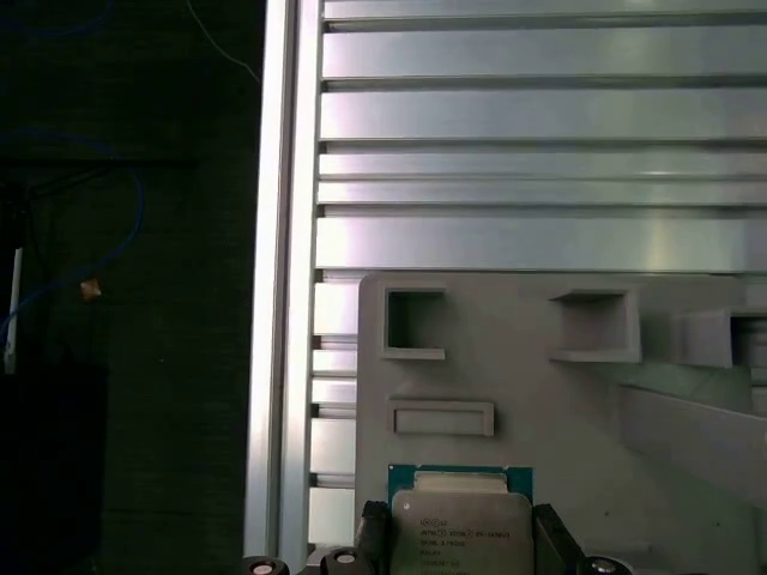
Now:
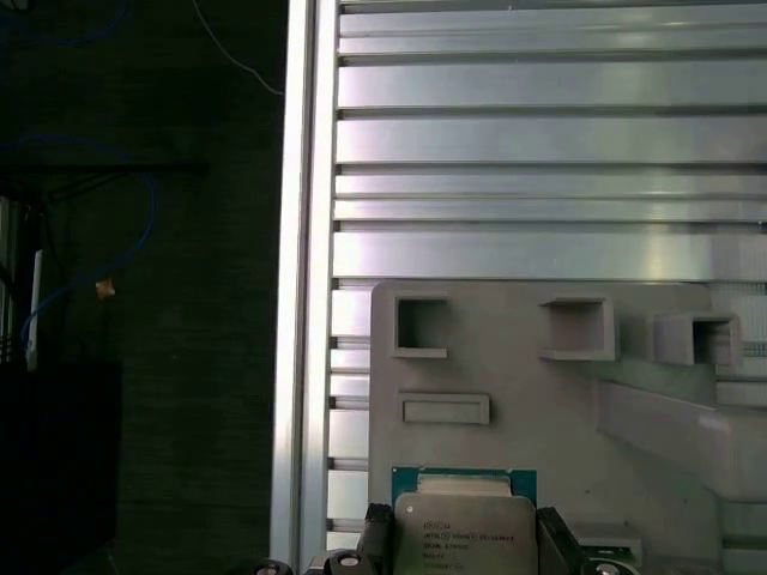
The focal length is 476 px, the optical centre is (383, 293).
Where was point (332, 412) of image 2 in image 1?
[314, 421]
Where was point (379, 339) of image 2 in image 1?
[367, 337]
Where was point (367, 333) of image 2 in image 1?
[354, 331]
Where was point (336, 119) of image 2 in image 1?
[320, 91]
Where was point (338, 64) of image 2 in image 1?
[323, 30]
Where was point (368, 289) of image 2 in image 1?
[356, 281]
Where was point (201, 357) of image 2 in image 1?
[190, 360]
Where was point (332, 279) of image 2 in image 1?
[315, 270]
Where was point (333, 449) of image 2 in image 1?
[315, 464]
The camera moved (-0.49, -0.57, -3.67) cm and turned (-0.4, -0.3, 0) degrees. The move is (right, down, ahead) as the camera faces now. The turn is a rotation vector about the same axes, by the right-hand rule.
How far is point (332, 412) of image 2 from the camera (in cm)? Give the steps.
In image 1: (314, 421)
Lens distortion: small
Corrected for the turn = (314, 421) rotated by (0.4, 0.3, 0) degrees = (317, 417)
Parallax in x = 317 − 332 = -15 px
Pixels from centre = 317 − 383 = -66 px
Depth = (focal length × move right − pixels from centre × move ahead) / parallax = (476 × (-0.49) − (-66) × (-3.67)) / (-15) = (-233.24 − 242.22) / (-15) = -475.46 / (-15) = 31.7 cm
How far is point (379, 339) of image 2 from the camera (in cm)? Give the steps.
In image 1: (367, 337)
Lens distortion: small
Corrected for the turn = (367, 337) rotated by (0.4, 0.3, 0) degrees = (370, 334)
Parallax in x = 370 − 379 = -9 px, too small to triangulate
Estimated depth ≈ 30.7 cm
